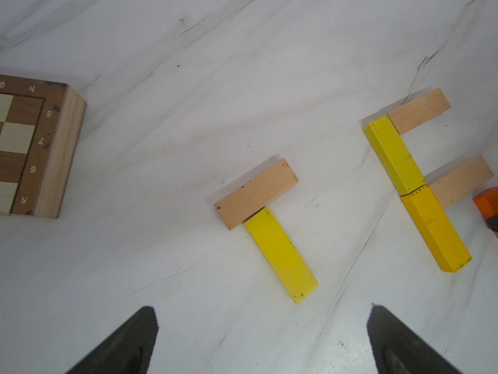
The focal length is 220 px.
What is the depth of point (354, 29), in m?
0.310
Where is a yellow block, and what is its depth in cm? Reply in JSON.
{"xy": [280, 254], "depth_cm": 22.2}
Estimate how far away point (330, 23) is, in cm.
30.7
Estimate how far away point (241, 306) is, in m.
0.221
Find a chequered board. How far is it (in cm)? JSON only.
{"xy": [0, 144], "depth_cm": 19.6}
